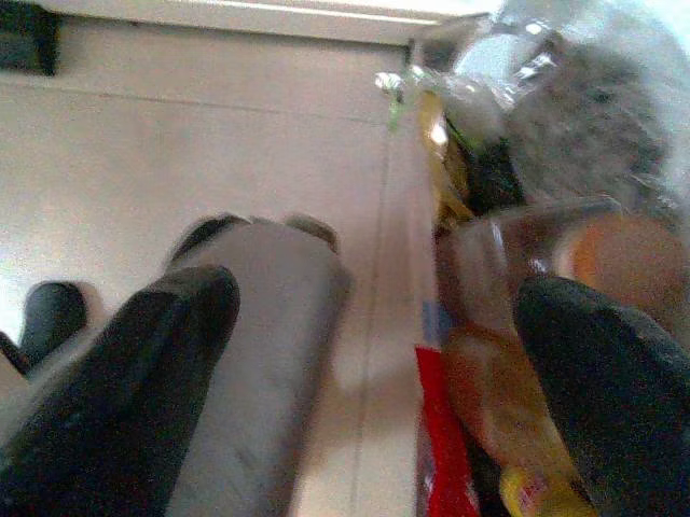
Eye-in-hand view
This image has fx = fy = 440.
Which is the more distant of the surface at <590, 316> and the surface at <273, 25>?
The surface at <273, 25>

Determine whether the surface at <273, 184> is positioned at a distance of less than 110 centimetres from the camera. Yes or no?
Yes

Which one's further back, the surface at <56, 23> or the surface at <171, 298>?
The surface at <56, 23>

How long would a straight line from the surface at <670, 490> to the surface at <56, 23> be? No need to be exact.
Around 71 centimetres

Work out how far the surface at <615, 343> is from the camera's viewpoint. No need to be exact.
Around 7 centimetres

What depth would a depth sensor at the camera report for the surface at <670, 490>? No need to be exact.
Around 6 centimetres

